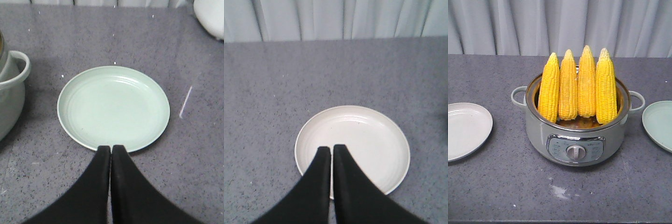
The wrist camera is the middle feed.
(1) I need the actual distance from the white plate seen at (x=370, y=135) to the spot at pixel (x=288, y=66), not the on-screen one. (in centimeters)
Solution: 30.6 cm
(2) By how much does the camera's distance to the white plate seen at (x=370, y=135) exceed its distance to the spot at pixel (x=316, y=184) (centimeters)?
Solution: 37.9 cm
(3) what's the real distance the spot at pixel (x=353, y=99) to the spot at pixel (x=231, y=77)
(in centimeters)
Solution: 31.6 cm
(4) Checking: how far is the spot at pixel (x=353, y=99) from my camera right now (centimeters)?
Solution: 54.3 cm
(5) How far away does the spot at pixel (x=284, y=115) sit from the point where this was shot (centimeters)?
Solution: 51.0 cm
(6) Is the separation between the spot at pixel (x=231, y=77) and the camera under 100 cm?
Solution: yes
